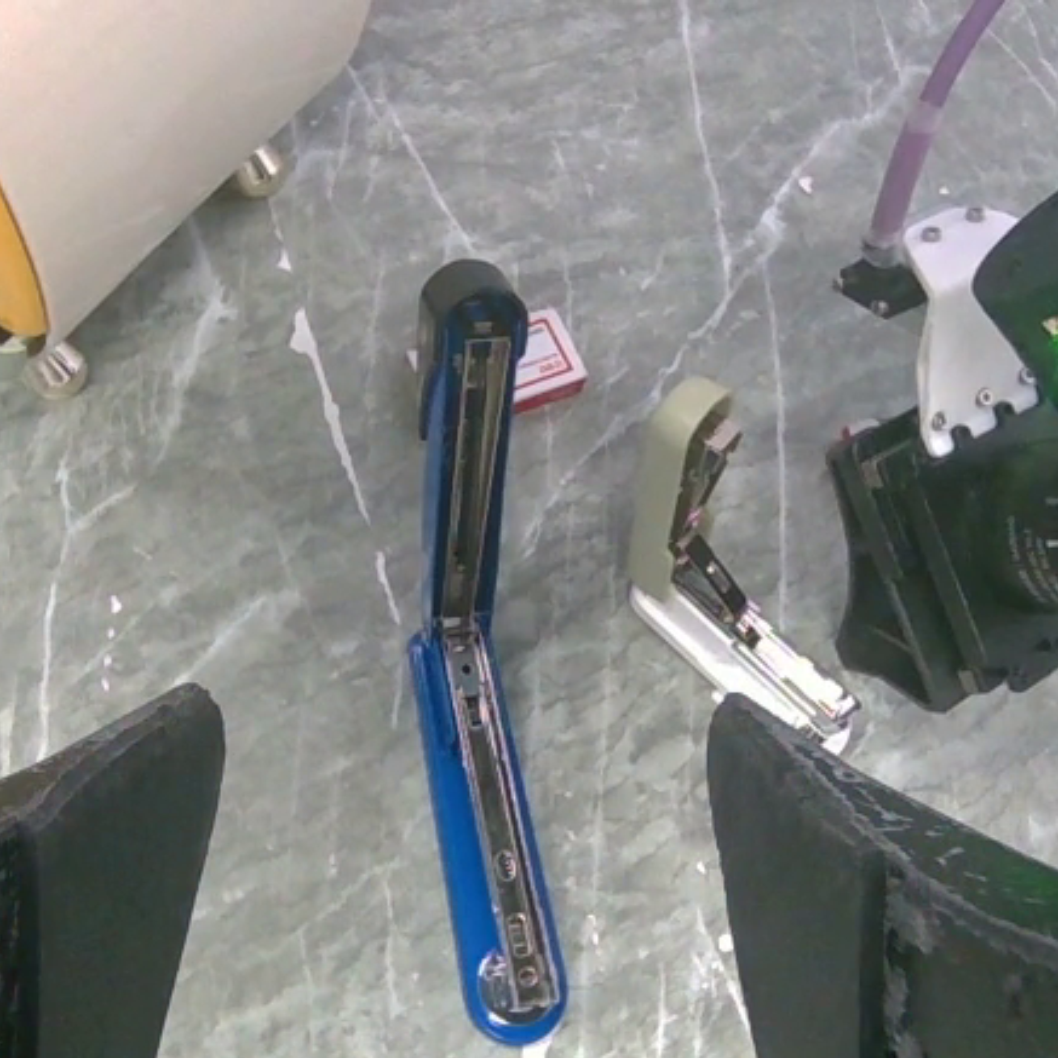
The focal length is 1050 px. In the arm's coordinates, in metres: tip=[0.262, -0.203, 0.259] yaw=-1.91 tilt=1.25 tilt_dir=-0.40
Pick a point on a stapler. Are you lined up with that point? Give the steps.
Stapler: at (473, 313)
Where the gripper would land if it went straight down: (354, 870)
Offset right in the picture ≈ 0.014 m
Offset up in the picture ≈ 0.134 m
Picture right, in the arm's axes = (cos(yaw), sin(yaw)) = (cos(-1.91), sin(-1.91)) = (-0.333, -0.943)
Picture up, in the arm's axes = (-sin(yaw), cos(yaw)) = (0.943, -0.333)
Move = offset right × picture right + offset up × picture up = 0.014 × (-0.333, -0.943) + 0.134 × (0.943, -0.333) = (0.122, -0.058) m
New position = tip + move = (0.262, -0.203) + (0.122, -0.058) = (0.384, -0.261) m
Length of the move = √(0.122² + (-0.058)²) = 0.135 m
Lined up (within 0.02 m)? 0.135 ≥ 0.02, so no
